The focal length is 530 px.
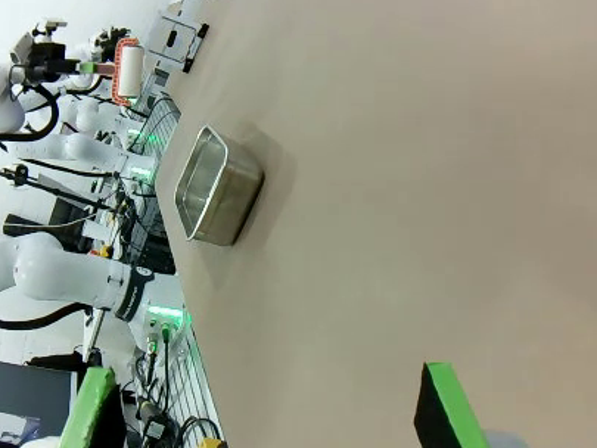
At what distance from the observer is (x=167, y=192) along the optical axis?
1081 millimetres

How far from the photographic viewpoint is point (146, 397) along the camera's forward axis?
122.2cm

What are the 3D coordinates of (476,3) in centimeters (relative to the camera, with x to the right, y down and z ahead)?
(14.2, -17.5, 38.4)

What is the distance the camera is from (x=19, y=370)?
53.21 inches

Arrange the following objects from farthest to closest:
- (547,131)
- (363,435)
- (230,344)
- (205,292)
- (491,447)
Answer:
1. (205,292)
2. (230,344)
3. (363,435)
4. (547,131)
5. (491,447)

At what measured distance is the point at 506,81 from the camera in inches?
13.11

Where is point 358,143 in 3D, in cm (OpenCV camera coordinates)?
(5.5, -7.2, 47.6)

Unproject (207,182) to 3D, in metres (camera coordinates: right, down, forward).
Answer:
(-0.135, -0.063, 0.783)

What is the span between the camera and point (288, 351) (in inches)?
18.39

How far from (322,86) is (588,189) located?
1.236 ft

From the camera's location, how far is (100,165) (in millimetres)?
2133

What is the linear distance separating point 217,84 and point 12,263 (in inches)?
21.66

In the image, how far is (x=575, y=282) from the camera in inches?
9.69

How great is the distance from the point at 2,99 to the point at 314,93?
806 mm

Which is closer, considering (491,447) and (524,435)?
(491,447)

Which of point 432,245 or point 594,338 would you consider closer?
point 594,338

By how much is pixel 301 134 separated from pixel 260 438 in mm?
325

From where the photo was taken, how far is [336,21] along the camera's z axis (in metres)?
0.608

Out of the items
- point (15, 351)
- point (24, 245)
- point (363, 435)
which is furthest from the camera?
point (15, 351)

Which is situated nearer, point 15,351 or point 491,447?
point 491,447

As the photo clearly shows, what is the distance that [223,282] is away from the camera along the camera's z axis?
2.145ft

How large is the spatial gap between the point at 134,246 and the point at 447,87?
6.792 feet

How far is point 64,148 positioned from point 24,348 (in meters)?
1.820
